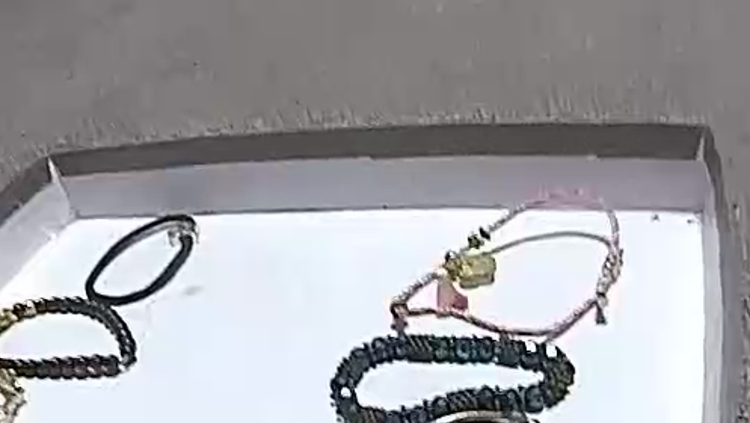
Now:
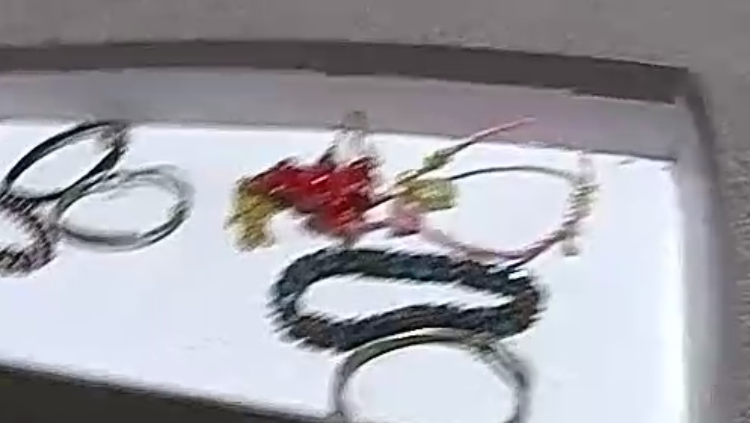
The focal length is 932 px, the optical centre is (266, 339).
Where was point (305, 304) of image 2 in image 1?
[360, 395]
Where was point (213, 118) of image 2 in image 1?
[273, 205]
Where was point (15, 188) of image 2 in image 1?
[98, 289]
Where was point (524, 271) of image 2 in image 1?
[556, 345]
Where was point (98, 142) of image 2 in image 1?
[170, 237]
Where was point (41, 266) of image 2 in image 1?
[126, 368]
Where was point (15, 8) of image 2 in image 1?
[83, 90]
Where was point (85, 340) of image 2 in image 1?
out of view
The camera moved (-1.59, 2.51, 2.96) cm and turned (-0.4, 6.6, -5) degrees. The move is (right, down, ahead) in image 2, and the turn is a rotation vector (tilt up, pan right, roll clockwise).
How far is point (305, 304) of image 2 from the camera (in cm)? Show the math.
Same point in image 1: (360, 395)
Lens distortion: small
Corrected for the turn = (360, 395) rotated by (0.4, -6.6, 5) degrees = (248, 391)
Parallax in y = 391 − 304 = 87 px
Pixels from centre = 391 − 339 = 52 px
Depth = (focal length × move down − pixels from centre × move ahead) / parallax = (932 × 2.51 − 52 × 2.96) / 87 = (2339.32 − 153.92) / 87 = 2185.4 / 87 = 25.1 cm
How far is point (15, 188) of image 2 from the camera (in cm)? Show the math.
Same point in image 1: (98, 289)
Lens distortion: too large to triangulate
Depth ≈ 32.9 cm
